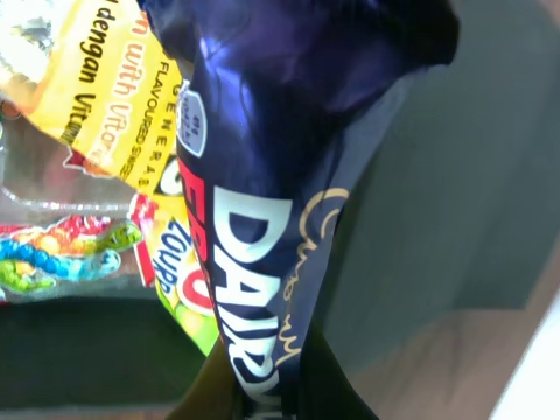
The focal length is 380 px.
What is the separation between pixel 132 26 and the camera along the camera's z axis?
9.1 centimetres

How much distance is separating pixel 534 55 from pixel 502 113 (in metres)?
0.038

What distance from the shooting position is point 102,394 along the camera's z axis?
0.149 metres

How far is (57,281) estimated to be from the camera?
0.173 meters

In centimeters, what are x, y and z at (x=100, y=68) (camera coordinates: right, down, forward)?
(-4.4, -3.5, 9.1)

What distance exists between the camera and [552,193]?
11.29 inches

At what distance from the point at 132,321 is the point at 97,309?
0.067 feet

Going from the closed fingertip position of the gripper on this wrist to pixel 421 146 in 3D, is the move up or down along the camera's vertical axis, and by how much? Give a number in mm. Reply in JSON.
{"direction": "up", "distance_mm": 74}

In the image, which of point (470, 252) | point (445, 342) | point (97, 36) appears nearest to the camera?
point (97, 36)

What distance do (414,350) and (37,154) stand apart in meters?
0.296

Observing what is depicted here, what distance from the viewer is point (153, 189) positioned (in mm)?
110

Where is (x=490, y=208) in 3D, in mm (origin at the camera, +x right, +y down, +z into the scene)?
(149, -1, 274)

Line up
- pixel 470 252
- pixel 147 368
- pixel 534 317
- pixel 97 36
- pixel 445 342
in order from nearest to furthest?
pixel 97 36 → pixel 147 368 → pixel 470 252 → pixel 445 342 → pixel 534 317

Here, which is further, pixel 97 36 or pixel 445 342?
pixel 445 342

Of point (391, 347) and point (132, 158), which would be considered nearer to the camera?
point (132, 158)

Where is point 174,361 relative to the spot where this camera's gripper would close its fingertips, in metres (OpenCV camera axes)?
(-0.045, 0.036, 0.080)

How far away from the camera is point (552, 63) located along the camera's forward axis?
0.244 meters

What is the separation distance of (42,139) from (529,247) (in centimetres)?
33.2

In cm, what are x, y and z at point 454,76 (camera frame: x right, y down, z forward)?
(10.3, -7.9, 22.6)

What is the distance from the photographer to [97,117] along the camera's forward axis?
0.309ft

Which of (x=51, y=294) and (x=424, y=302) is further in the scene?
(x=424, y=302)

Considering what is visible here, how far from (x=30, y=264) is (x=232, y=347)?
0.139 m

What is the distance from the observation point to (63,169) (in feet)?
0.461

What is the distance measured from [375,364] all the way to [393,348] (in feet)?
0.064

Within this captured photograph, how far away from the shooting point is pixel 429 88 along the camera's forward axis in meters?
0.223

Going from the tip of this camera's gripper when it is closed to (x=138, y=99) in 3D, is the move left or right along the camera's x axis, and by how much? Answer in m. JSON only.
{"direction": "left", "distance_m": 0.032}

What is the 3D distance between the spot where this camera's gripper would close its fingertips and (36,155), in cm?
10.8
